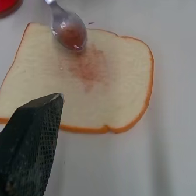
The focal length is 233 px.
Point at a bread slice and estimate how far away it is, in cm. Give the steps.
Pixel: (74, 80)
Endpoints: (7, 72), (152, 88)
Size in pixels = sqrt((152 - 7)**2 + (88 - 72)**2) = 146 px
True size ~ 14.0 cm
Depth = focal length * true size / size in pixels = 233 * 14.0 / 146 = 22.3 cm
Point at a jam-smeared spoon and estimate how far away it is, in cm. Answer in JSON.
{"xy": [63, 26], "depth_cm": 20.5}
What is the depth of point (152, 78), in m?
0.21
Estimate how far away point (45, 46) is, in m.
0.23
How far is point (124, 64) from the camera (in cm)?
21.7
